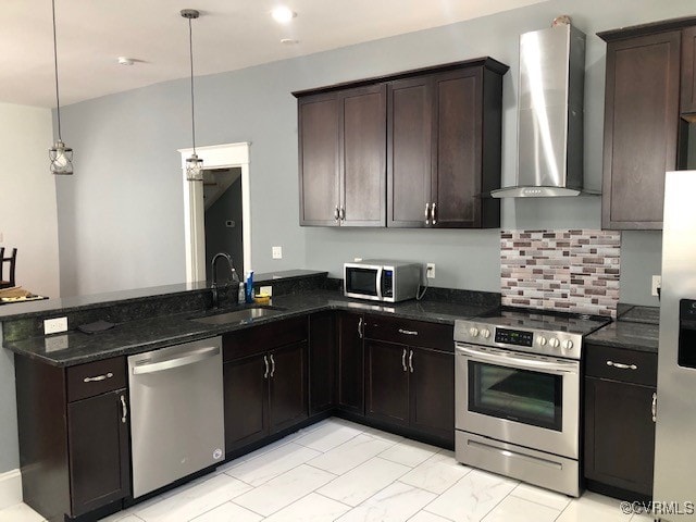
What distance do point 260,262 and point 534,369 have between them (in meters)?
2.96

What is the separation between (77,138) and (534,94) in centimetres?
570

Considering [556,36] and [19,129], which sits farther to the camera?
[19,129]

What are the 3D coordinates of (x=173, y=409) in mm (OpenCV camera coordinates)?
(-922, 784, 2955)

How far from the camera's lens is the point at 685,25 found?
9.16 ft

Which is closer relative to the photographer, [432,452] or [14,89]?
[432,452]

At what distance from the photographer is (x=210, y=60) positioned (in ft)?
16.1

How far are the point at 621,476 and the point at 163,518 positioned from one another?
234 centimetres

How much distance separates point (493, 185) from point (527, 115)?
21.7 inches

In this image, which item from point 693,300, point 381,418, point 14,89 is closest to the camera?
point 693,300

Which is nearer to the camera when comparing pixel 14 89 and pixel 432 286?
pixel 432 286

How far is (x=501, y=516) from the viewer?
2.83 meters

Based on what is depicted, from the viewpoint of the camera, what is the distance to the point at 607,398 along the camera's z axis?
9.43ft

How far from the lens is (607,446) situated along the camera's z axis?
289 centimetres

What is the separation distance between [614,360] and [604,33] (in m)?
1.72

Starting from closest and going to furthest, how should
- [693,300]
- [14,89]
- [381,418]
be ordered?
[693,300] < [381,418] < [14,89]

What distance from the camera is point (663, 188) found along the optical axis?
2881 millimetres

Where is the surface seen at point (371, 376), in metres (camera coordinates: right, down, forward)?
(0.16, 0.80, 3.87)

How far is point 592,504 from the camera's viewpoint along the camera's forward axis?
9.61 ft

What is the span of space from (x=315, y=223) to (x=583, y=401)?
2.39m

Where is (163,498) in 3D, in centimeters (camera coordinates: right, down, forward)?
(-100, 128, 302)

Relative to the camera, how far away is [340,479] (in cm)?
323

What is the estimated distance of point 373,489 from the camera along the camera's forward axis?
10.2 ft
